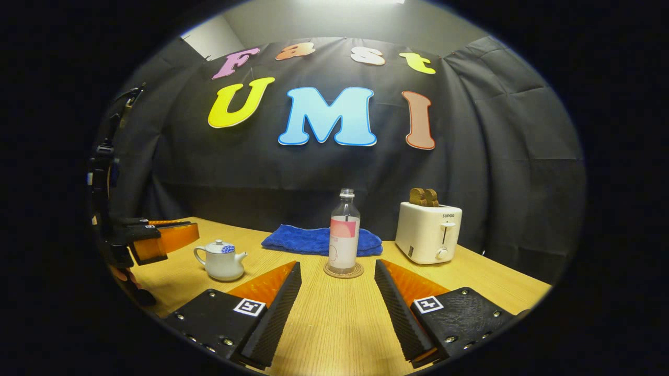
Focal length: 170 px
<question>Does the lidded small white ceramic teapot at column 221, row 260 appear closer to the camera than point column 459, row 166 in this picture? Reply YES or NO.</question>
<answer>YES</answer>
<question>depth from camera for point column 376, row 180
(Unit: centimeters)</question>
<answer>I'd say 56.0 cm.</answer>
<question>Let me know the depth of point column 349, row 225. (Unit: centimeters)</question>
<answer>30.0 cm or so.</answer>
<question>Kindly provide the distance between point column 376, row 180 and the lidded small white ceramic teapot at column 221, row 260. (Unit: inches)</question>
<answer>Just about 20.4 in.</answer>
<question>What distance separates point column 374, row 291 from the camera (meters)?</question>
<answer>Roughly 0.243 m.</answer>
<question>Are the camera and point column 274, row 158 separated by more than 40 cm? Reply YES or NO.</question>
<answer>YES</answer>
